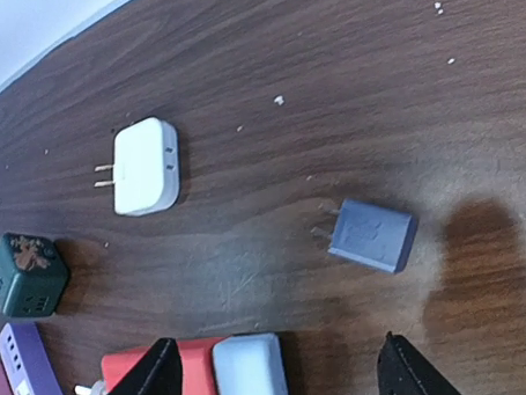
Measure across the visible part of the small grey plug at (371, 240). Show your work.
Real span: about 2.7 cm
Endpoints: (365, 265), (381, 208)
Apparent span = sqrt((381 - 365)^2 + (265 - 208)^2) = 59 px
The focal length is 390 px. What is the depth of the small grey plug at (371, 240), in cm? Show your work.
Depth = focal length * real span / apparent span = 390 * 2.7 / 59 = 17.8 cm
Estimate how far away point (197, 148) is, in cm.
26.7
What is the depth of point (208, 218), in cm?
24.9
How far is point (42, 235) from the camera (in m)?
0.346
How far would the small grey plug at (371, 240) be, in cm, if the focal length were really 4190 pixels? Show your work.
Depth = focal length * real span / apparent span = 4190 * 2.7 / 59 = 191.7 cm
